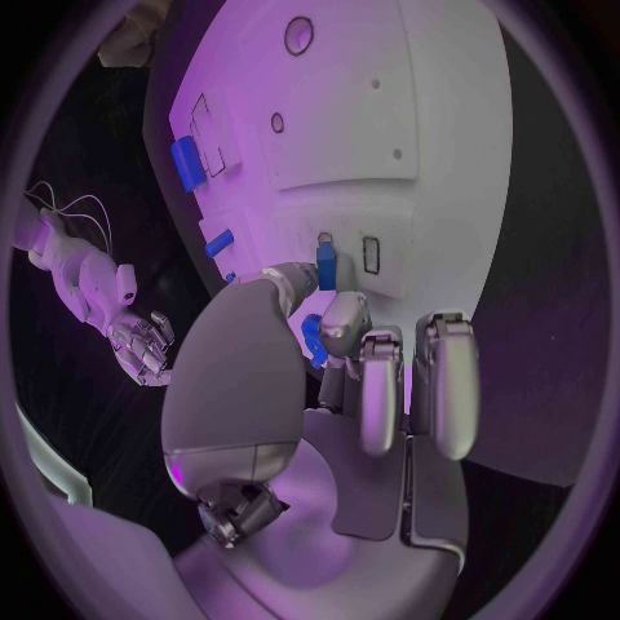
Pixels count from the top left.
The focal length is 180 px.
Estimate the camera's range to point (304, 162). (Unit: inches) Round it. Leave out the unit.
4
point (336, 136) further than 5.9 in from cam
Answer yes or no.
No.
How far does point (379, 212) lie from the point of view of this shot, in inches? Round it. Leave out the unit.
4
Assess if point (377, 293) is at a larger distance from the camera than point (348, 203). Answer yes or no.
Yes.
distance camera point (426, 194)
(Unit: inches) Round it. Leave out the unit.
3
Is point (425, 222) less than 7 in away from where the picture was taken? Answer yes or no.
Yes.
So how far is point (336, 136) from point (304, 162), in inches? Round it. Leave out the unit.
1
